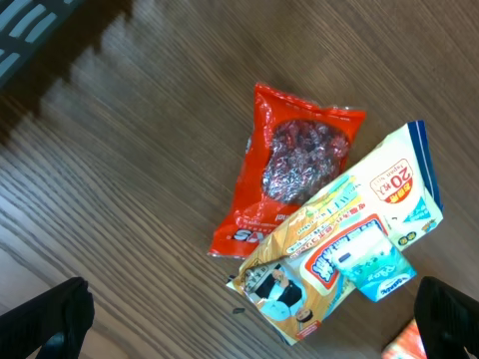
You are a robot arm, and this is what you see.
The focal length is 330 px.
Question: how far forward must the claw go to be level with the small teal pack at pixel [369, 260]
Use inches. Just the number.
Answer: 6.2

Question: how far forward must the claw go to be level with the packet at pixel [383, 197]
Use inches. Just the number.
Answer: 7.0

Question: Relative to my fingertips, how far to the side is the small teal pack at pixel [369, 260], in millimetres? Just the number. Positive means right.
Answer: 104

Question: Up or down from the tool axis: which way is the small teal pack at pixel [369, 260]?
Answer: down

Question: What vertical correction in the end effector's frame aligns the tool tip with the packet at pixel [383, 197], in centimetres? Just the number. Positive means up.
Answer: -6.6

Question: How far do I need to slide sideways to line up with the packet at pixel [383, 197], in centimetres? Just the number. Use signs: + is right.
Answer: 11.4

